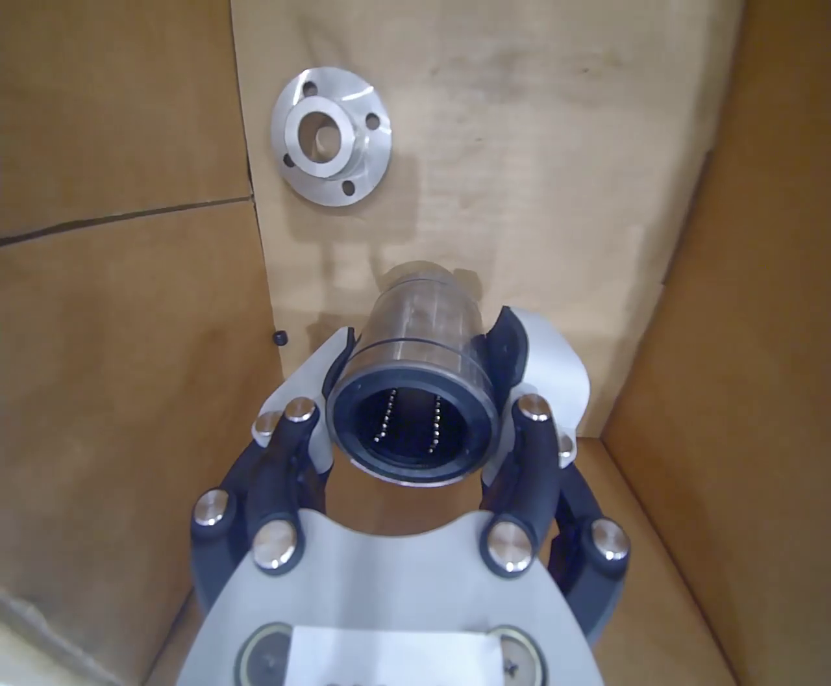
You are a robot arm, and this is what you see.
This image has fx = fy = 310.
will need to grip the flange at (x=330, y=122), how wide is it
A: 5.4 cm
B: 3.5 cm
C: 8.4 cm
D: 2.3 cm

A

Which of the smooth steel cylinder bearing at (x=382, y=410) and the flange at (x=330, y=122) is at the front, depth-wise?
A: the smooth steel cylinder bearing
B: the flange

A

Now find how far the smooth steel cylinder bearing at (x=382, y=410) is from the flange at (x=330, y=122).
A: 8.4 cm
B: 5.7 cm
C: 12.2 cm

C

